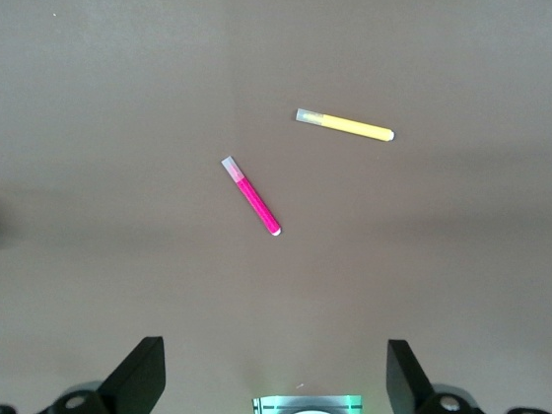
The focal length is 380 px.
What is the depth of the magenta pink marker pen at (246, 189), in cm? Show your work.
Actual size ~ 13.1 cm
Endpoints: (225, 159), (278, 234)
Size in the image = sqrt((278 - 225)**2 + (234 - 159)**2) = 92 px
Depth = focal length * actual size / size in the image = 380 * 13.1 / 92 = 54.1 cm
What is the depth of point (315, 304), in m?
0.61
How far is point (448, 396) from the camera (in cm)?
10.7
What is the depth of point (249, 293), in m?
0.61
